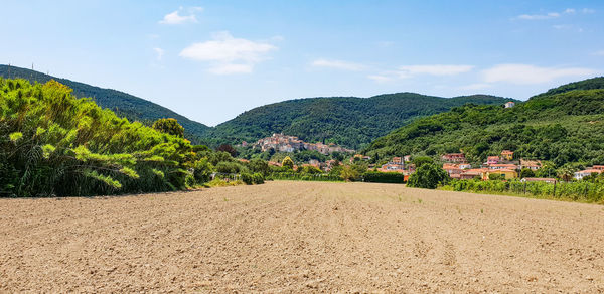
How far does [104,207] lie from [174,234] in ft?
13.2

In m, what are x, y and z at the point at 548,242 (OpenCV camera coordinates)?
(4.51, 1.74, 7.31)

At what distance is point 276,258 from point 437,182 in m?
38.8

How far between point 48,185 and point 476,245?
11.4m

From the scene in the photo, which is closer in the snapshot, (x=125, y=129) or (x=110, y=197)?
(x=110, y=197)

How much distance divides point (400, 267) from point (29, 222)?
20.3ft

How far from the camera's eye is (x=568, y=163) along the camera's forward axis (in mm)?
77500

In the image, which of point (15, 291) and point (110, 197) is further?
point (110, 197)

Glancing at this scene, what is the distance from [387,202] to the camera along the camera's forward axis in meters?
16.7

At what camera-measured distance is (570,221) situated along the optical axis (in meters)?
11.4

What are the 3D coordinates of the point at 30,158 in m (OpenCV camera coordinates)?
(-7.59, 0.32, 11.17)

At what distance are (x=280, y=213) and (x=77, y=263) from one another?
20.6 feet

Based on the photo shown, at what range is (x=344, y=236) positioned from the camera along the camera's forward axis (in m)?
7.20

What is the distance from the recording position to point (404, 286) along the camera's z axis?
4.11 m

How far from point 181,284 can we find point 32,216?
5154mm

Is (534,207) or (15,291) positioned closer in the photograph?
(15,291)

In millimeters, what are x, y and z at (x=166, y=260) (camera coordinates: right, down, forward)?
(-1613, 1350, 4758)

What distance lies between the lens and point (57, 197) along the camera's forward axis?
36.5ft

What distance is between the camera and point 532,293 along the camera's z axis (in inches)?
158

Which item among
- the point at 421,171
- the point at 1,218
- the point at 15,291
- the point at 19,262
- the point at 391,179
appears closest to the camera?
the point at 15,291

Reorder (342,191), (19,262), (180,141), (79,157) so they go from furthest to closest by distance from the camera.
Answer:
(342,191) > (180,141) > (79,157) > (19,262)

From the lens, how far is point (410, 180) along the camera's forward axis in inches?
1775

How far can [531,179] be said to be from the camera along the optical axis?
6544cm
